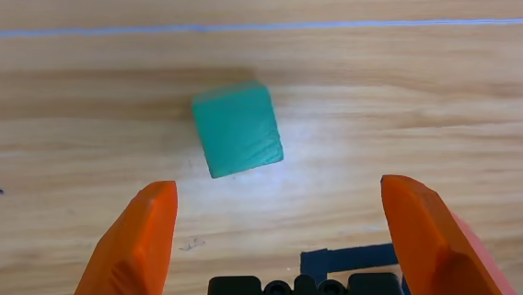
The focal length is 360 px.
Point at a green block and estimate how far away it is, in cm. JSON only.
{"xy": [235, 117], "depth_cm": 18.3}
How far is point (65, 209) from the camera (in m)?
0.228
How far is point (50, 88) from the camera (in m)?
0.204
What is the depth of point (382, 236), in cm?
27.0
